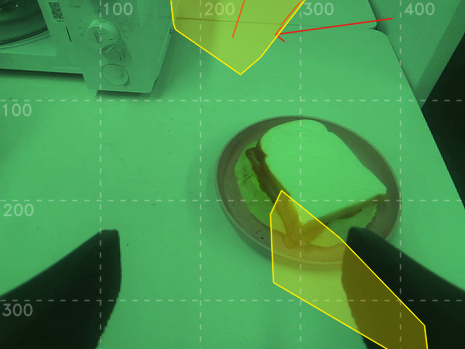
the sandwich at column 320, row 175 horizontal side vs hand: right
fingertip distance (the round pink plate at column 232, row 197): 29.1 centimeters
